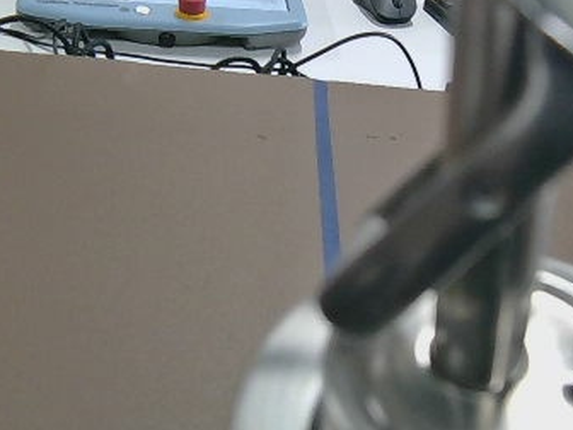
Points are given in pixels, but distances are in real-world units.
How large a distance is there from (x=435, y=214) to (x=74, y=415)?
0.25m

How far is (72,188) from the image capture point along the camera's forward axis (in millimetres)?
460

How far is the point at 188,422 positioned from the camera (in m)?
0.34

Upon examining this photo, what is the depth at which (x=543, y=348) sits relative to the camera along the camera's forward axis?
153 mm

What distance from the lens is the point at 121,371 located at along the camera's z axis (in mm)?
357

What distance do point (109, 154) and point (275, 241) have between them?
124 mm

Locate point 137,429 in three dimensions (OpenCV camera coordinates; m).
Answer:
(-0.061, 0.088, 0.332)

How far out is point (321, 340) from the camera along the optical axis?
6.86 inches

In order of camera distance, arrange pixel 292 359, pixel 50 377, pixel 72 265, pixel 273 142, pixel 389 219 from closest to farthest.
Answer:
pixel 389 219, pixel 292 359, pixel 50 377, pixel 72 265, pixel 273 142

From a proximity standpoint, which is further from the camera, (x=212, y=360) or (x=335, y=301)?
(x=212, y=360)

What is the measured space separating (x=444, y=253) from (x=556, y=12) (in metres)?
0.04

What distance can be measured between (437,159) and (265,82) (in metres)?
0.47

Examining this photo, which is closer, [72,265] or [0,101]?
[72,265]

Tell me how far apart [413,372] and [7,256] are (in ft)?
1.00

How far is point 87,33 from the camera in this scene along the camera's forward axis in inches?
31.68

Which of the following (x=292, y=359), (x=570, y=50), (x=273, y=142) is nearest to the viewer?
(x=570, y=50)

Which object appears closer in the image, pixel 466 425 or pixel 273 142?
pixel 466 425

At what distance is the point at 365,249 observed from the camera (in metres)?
0.14

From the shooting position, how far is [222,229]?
443 mm

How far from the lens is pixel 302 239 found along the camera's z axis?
44.3cm

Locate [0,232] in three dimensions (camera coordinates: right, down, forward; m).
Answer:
(-0.146, 0.009, 0.423)

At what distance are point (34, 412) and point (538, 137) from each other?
27.7cm

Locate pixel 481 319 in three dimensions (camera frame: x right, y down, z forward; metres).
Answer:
(0.035, 0.019, 0.139)
